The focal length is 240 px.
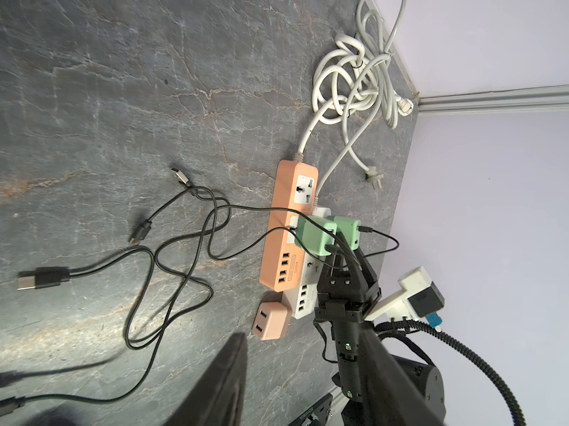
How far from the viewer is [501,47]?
17.40 inches

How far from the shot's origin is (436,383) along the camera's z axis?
243mm

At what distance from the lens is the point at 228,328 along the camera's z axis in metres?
0.305

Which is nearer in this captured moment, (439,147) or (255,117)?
(255,117)

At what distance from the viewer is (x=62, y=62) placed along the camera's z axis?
6.44 inches

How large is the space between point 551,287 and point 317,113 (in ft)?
2.046

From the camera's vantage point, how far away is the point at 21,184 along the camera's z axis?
16.2cm

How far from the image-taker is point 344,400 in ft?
2.084

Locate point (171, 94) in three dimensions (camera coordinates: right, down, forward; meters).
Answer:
(-0.096, -0.096, 0.211)

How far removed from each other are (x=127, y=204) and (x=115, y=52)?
0.106 m

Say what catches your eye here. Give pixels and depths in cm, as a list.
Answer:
- white power strip (302, 300): 35.4 cm

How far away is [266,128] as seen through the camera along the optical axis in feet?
0.946

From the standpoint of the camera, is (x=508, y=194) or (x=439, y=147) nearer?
(x=508, y=194)

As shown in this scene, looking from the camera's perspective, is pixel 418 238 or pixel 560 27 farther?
pixel 418 238

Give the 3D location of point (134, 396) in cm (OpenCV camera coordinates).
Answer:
(-14.2, 16.4, 24.0)

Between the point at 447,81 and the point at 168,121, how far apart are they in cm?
67.0

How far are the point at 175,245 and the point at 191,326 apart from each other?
0.092 metres

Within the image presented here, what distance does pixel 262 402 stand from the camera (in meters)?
0.384
